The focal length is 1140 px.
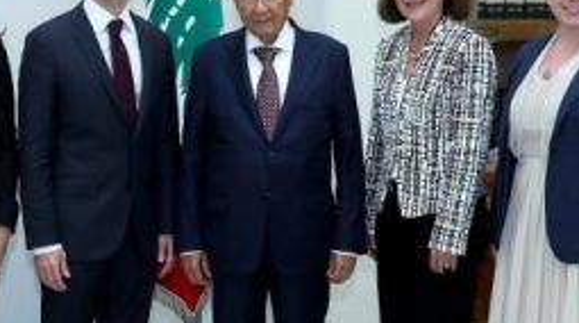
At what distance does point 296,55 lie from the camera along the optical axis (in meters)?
2.83

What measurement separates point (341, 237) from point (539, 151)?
53cm

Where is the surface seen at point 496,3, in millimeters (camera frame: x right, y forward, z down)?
(746, 4170, -572)

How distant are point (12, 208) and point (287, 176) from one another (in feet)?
2.19

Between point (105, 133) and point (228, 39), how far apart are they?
1.31 ft

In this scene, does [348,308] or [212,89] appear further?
[348,308]

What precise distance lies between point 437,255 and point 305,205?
1.12ft

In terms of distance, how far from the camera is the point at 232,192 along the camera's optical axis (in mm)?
2809

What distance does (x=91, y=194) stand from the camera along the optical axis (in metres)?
2.72

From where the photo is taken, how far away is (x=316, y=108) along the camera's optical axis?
2808mm

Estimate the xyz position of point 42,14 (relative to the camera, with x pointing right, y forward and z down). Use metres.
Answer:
(-0.77, 3.49, -0.45)

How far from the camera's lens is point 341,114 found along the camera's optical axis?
285 centimetres

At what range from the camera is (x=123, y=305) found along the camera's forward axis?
2.88 m

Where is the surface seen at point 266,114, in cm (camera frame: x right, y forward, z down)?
(-6, 281, -12)

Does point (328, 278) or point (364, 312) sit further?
point (364, 312)

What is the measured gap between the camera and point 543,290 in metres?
2.72

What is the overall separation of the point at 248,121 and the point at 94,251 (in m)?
0.49

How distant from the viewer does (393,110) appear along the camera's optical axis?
2823 millimetres

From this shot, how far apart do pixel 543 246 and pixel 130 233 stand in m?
1.00

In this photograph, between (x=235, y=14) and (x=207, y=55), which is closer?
(x=207, y=55)

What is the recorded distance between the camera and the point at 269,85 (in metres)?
2.83
